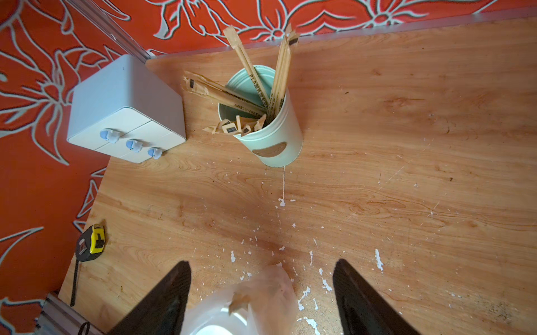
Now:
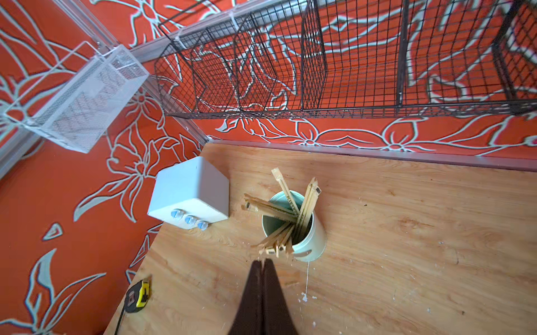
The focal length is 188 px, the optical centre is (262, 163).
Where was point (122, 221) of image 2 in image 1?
[45, 163]
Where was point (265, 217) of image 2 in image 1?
[222, 106]
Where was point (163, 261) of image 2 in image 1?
[115, 203]
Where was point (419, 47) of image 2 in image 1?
out of view
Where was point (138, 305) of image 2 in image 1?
[93, 251]
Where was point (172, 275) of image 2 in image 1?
[129, 215]
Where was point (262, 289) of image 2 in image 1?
on the gripper
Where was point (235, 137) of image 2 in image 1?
[184, 45]
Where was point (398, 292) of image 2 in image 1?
[383, 174]
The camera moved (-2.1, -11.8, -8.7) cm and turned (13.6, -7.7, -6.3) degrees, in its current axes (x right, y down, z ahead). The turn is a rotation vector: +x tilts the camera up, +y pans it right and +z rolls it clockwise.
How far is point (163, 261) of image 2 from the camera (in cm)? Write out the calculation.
Match in image 1: (115, 203)
Lens distortion: small, but non-square pixels can throw off triangulation
Depth ≈ 62.8 cm
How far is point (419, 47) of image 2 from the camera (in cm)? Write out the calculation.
Match in image 1: out of view, so can't triangulate
Depth ≈ 31.1 cm
